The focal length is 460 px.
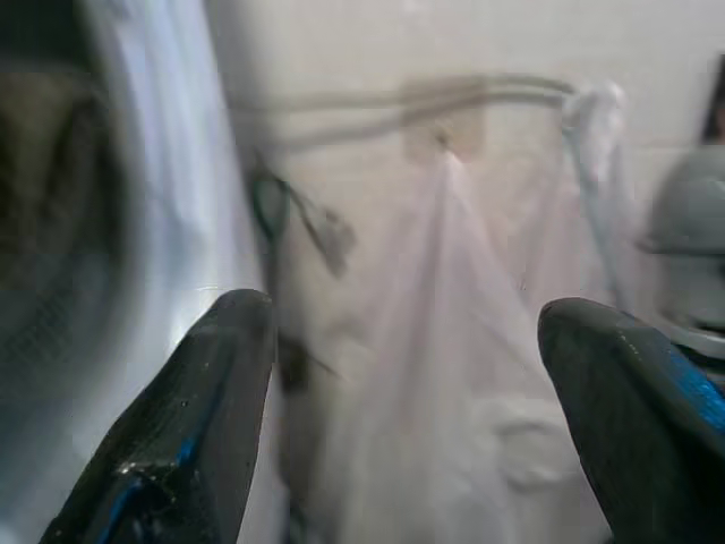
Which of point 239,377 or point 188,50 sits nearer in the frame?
point 239,377

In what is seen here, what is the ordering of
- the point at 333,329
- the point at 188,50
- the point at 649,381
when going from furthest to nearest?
the point at 333,329, the point at 188,50, the point at 649,381

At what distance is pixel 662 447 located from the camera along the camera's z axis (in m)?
0.063

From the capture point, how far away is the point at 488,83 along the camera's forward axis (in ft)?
1.439

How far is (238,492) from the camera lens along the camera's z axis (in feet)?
0.244

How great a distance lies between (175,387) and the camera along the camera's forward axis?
6.5 centimetres

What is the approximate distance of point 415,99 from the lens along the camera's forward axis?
1.459 feet

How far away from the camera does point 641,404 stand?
0.067 m

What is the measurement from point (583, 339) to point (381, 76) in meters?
0.407

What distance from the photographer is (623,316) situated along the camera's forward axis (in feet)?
0.268

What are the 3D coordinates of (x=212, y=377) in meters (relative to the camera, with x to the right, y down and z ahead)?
(-0.022, 0.015, 0.067)

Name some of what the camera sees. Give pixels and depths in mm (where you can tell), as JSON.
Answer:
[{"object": "thin white cloth", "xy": [453, 375]}, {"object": "pale wall", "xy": [374, 68], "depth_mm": 437}]

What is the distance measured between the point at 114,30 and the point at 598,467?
1.022 feet

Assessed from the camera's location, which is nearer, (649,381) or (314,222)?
(649,381)

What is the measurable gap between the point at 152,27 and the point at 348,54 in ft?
0.682

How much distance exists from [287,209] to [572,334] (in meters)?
0.429

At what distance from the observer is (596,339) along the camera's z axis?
80mm

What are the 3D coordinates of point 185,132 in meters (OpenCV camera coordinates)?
(-0.110, -0.085, 0.281)
